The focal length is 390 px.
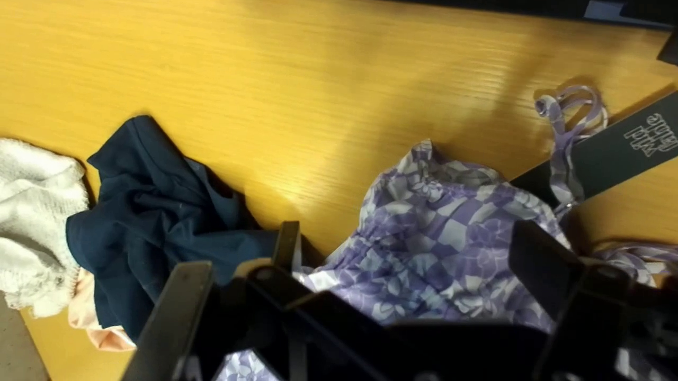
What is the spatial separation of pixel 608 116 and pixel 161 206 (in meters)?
0.340

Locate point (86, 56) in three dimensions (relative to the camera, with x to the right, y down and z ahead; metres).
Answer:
(-0.220, -0.117, 0.340)

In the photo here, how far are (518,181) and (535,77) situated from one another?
65 millimetres

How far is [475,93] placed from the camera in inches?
9.45

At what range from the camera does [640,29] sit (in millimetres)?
198

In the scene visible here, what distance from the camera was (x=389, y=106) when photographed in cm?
26.4

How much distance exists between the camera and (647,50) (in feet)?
0.657

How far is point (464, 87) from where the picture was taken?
0.241m

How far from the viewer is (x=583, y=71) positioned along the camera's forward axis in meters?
0.215

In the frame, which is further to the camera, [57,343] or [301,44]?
[57,343]

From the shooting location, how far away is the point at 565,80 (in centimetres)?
22.0

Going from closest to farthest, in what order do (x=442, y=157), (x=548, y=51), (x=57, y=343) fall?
(x=548, y=51)
(x=442, y=157)
(x=57, y=343)

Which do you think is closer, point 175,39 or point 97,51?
point 175,39

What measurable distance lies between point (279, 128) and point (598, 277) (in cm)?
24.1

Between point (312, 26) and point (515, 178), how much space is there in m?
0.166

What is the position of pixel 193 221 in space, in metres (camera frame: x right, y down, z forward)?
(-0.126, 0.027, 0.338)

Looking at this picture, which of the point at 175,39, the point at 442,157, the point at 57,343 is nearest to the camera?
the point at 442,157

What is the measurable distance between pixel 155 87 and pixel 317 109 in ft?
0.484

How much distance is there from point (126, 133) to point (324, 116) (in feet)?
0.641

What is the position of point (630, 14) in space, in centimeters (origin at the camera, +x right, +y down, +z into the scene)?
(14.3, -8.6, 19.1)

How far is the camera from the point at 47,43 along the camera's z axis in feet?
1.147

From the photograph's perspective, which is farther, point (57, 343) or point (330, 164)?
point (57, 343)

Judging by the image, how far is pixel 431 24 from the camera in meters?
0.231
